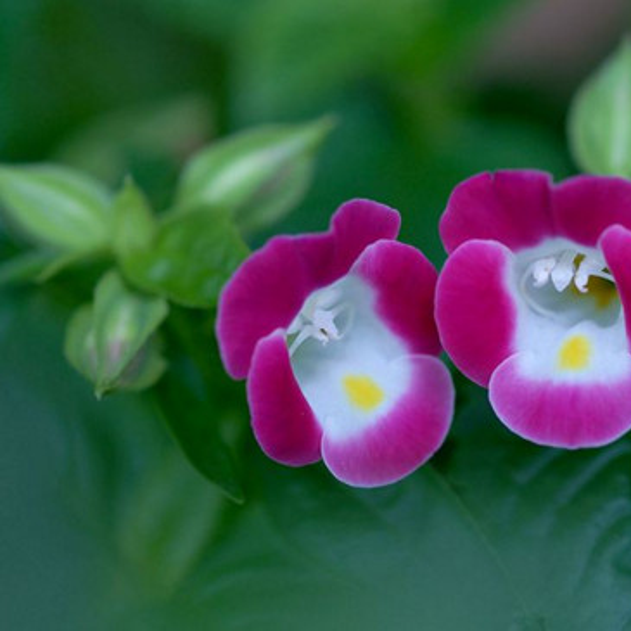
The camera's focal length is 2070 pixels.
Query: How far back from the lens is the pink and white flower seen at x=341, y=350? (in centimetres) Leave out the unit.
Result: 22.3
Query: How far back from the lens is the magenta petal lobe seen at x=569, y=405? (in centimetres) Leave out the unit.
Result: 21.0
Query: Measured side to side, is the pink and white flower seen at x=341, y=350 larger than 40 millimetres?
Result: no
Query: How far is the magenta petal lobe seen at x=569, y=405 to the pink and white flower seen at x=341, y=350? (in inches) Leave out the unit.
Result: 1.1
